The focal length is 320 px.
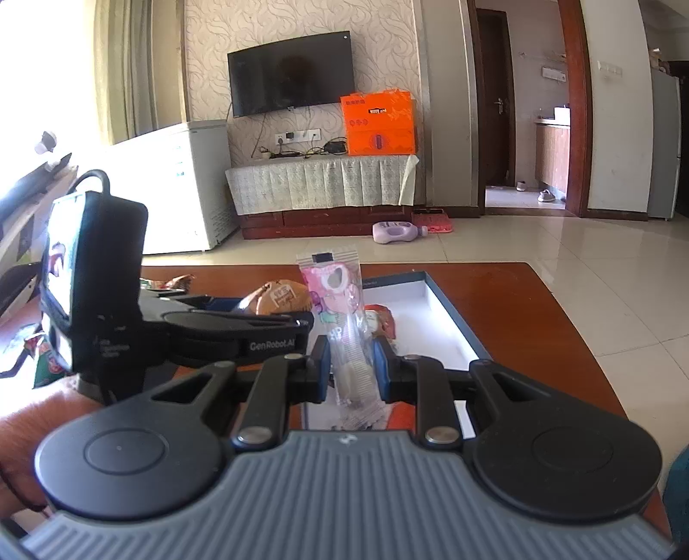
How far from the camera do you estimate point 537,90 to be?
2.71 meters

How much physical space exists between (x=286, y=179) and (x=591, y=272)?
1.84 meters

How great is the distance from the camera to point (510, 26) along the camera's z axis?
2.43 meters

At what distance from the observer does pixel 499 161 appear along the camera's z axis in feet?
10.34

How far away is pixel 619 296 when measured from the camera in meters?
1.09

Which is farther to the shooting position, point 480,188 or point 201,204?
point 480,188

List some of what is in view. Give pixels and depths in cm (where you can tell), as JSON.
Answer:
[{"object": "slim clear-and-pink packet", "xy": [340, 302]}, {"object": "box", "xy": [435, 302], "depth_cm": 39.2}, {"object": "tan packet", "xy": [280, 297], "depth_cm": 23.6}]

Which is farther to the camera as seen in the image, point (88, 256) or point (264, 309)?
point (264, 309)

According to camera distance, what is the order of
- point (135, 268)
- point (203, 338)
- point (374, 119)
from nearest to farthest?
1. point (135, 268)
2. point (203, 338)
3. point (374, 119)

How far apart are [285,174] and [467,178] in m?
1.25

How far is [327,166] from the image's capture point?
1.82m

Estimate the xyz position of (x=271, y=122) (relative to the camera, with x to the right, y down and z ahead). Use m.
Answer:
(-0.592, -1.040, 2.146)

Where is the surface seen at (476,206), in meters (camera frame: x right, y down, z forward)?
(0.906, -0.410, 2.170)

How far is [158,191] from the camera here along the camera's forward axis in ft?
5.86

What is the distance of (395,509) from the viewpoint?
4.1cm

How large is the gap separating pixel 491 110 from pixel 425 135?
1586 mm

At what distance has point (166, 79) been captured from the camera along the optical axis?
203.2 centimetres

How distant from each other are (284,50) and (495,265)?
6.978ft
